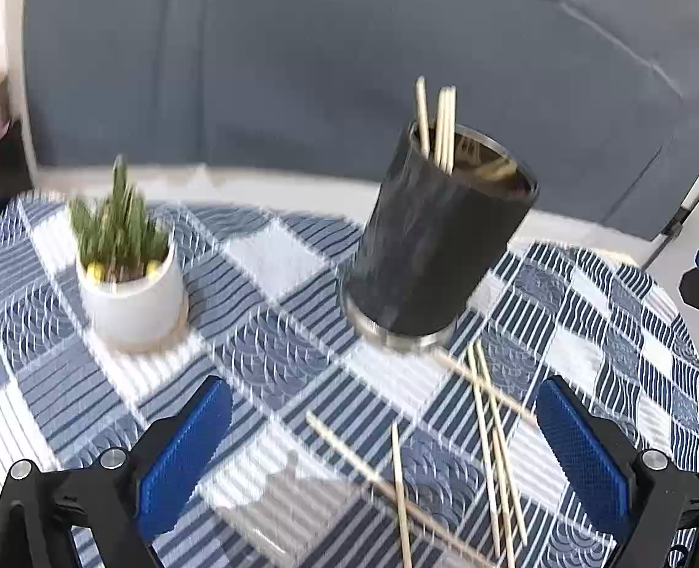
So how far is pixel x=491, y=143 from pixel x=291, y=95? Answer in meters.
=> Approximately 0.214m
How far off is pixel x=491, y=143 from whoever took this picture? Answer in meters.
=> Approximately 0.282m
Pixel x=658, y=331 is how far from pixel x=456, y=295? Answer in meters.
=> Approximately 0.445m
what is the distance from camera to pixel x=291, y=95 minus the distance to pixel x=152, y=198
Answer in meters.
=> Approximately -0.056m
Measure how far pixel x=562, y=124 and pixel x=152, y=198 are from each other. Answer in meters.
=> Approximately 0.554m
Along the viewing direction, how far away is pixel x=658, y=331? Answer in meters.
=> Approximately 0.453m
